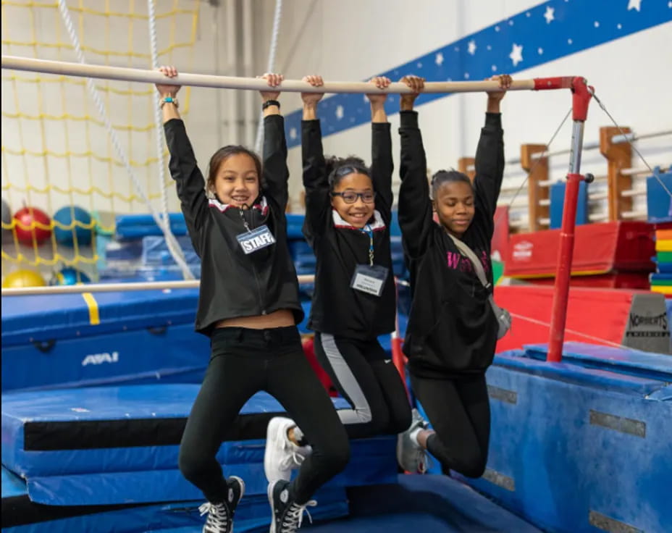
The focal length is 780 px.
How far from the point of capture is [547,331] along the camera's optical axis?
4.18 meters

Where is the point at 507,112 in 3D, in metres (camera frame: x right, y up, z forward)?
(1.24, 1.11, 5.61)

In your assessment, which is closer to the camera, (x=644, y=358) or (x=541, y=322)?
(x=644, y=358)

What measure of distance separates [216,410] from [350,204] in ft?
3.01

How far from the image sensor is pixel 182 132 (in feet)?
8.38

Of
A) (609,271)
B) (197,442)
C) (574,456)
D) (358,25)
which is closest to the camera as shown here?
(197,442)

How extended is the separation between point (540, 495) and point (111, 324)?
8.74 feet

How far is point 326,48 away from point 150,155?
104 inches

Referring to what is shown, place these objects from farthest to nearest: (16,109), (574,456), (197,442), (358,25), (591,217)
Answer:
(16,109) > (358,25) > (591,217) > (574,456) > (197,442)

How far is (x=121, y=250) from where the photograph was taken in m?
7.08

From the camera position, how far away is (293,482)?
2.66m

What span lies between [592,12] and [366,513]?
10.7 ft

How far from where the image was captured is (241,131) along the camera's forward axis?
9.16 metres

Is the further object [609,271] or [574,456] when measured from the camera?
[609,271]

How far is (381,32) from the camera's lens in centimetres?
656

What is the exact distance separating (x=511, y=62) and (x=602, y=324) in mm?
2229

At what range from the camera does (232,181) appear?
2.60 m

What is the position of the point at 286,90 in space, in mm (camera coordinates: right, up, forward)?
(-169, 599, 2662)

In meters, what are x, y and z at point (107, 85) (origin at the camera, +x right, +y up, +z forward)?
(-2.33, 1.85, 7.95)

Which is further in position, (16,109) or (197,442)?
(16,109)

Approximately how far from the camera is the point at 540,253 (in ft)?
15.4

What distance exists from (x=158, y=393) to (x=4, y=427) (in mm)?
731

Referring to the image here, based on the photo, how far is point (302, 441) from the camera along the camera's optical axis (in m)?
2.88
